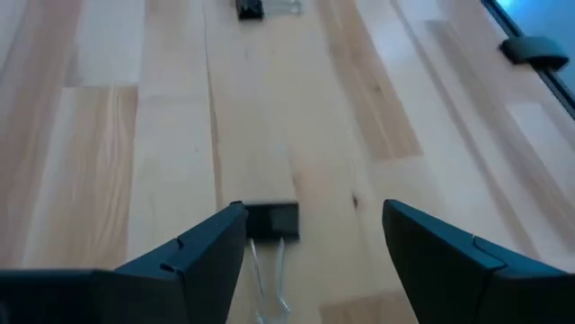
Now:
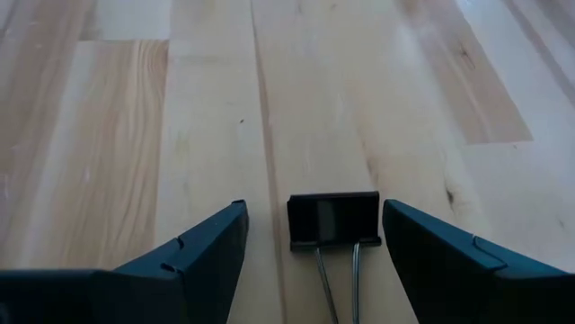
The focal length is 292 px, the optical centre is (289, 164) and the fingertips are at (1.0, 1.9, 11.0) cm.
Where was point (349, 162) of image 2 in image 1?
[278, 178]
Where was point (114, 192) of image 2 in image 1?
[96, 207]
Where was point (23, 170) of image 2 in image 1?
[22, 192]
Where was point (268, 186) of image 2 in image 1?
[215, 199]
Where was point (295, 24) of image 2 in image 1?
[242, 69]
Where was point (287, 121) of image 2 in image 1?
[232, 148]
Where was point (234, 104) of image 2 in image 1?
[189, 136]
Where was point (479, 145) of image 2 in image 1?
[382, 161]
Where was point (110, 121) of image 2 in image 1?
[92, 153]
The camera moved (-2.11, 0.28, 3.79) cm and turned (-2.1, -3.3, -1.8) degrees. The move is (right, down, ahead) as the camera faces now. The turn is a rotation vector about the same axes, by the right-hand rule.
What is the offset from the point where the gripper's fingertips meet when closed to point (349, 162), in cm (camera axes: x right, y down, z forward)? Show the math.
Same point in image 1: (278, 178)
Lens distortion: small
Without the rotation = (278, 178) rotated by (2.1, 3.3, 1.8) degrees = (295, 167)
Parallax in x = 295 - 349 = -54 px
Pixels from centre = 295 - 289 = 6 px
Depth = (focal length * move right - pixels from centre * move ahead) / parallax = (292 * (-2.11) - 6 * 3.79) / (-54) = (-616.12 - 22.74) / (-54) = -638.86 / (-54) = 11.8 cm
Right of the camera = (x - centre x) * depth / focal length = (349 - 289) * 11.8 / 292 = 2.4 cm
Down from the camera = (y - centre y) * depth / focal length = (162 - 164) * 11.8 / 292 = -0.1 cm
Offset = (right, down, depth) - fingertips = (2.4, -0.1, 11.8) - (1.0, 1.9, 11.0) = (1.4, -2.0, 0.8) cm
Is that point where the fingertips would close? maybe
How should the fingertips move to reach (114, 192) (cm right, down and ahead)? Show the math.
Same point in image 1: (96, 207)
Lens distortion: small
Without the rotation = (96, 207) rotated by (2.1, 3.3, 1.8) degrees = (119, 189)
Parallax in x = 119 - 114 = 5 px, too small to triangulate
Depth by eye: about 10.5 cm
Right of the camera = (x - centre x) * depth / focal length = (114 - 289) * 10.5 / 292 = -6.3 cm
Down from the camera = (y - centre y) * depth / focal length = (192 - 164) * 10.5 / 292 = 1.0 cm
Offset = (right, down, depth) - fingertips = (-6.3, 1.0, 10.5) - (1.0, 1.9, 11.0) = (-7.3, -0.9, -0.5) cm
Is that point where the fingertips would close? no
